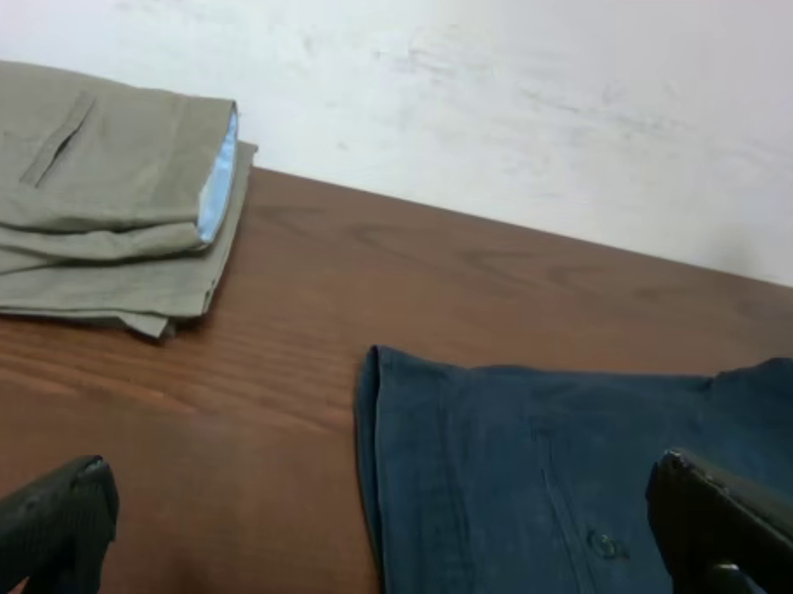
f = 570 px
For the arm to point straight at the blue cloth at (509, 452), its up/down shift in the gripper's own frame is 16.6 cm down.
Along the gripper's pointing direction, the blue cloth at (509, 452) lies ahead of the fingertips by 18.6 cm.
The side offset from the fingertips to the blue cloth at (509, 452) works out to 7.5 cm right.
